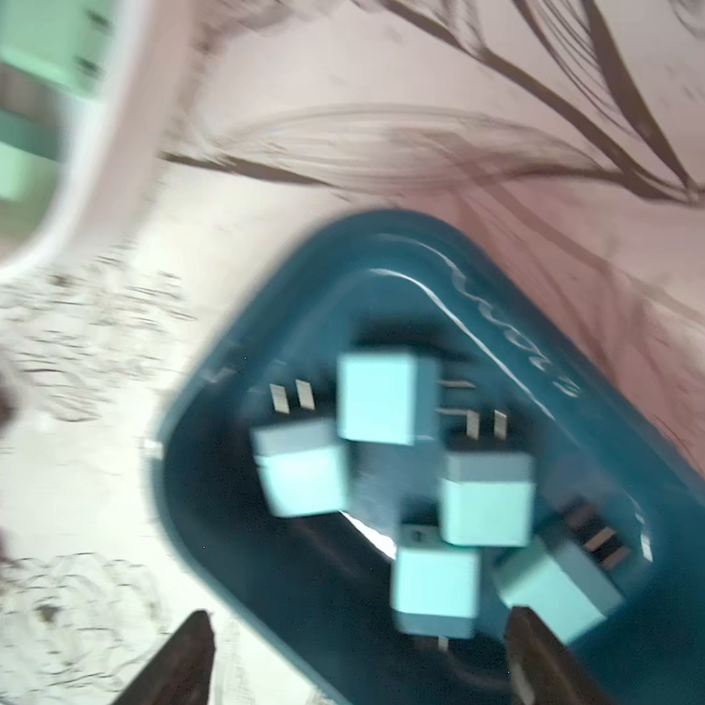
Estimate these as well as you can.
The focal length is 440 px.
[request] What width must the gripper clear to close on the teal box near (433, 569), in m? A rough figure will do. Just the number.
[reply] 0.04
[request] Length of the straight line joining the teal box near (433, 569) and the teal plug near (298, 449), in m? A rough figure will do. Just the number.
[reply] 0.09
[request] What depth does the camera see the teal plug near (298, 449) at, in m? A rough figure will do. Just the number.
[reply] 0.21
